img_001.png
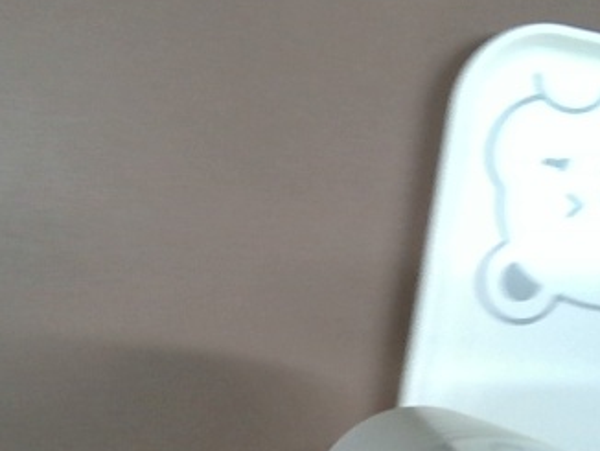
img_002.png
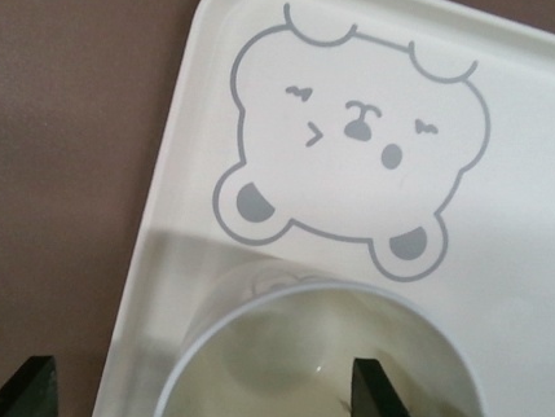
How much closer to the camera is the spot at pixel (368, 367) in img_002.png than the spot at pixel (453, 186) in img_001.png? 0.108 meters.
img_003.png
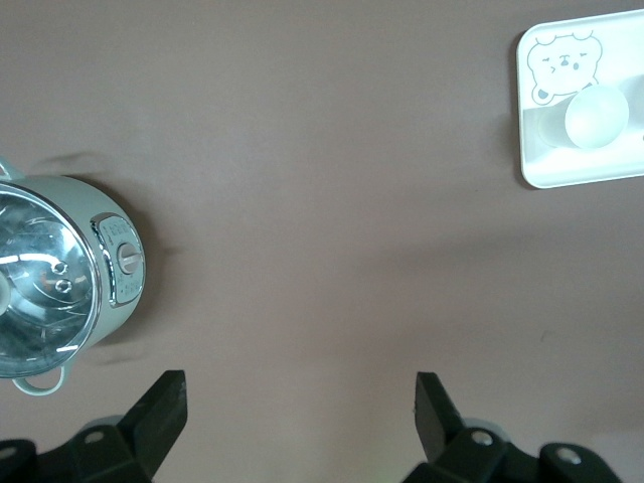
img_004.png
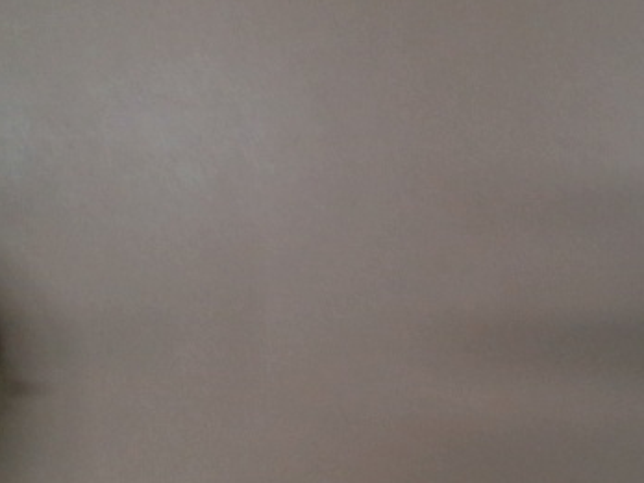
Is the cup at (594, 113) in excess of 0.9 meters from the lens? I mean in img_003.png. No.
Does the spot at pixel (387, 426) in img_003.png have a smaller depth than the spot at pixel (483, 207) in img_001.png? No.
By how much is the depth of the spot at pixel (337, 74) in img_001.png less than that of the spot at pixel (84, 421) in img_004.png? 0.268 meters.
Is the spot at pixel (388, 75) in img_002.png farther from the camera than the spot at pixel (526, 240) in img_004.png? No.
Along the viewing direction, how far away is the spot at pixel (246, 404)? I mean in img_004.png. Around 0.508 meters.
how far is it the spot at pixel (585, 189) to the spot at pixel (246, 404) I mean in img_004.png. Around 0.275 meters.
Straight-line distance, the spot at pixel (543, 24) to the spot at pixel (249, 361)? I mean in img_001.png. Around 0.155 meters.
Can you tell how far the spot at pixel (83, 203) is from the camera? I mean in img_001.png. Around 0.251 meters.
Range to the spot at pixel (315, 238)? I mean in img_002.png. Around 0.194 meters.
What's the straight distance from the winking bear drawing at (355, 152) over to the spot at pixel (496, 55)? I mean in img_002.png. Around 0.068 meters.
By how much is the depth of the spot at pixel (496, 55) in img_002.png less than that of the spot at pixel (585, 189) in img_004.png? 0.264 meters.
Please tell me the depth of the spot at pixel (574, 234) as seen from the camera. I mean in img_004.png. Around 0.468 meters.
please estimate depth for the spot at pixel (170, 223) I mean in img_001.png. Around 0.253 meters.
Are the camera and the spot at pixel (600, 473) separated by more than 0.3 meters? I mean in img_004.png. Yes.
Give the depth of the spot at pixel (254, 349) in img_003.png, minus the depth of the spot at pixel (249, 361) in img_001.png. 0.361 meters.
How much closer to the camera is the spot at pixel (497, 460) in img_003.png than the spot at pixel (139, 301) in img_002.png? 0.084 meters.
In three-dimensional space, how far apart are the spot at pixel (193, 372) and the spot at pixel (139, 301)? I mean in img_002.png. Around 0.032 meters.
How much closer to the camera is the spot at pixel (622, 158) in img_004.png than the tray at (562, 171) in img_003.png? 0.099 meters.
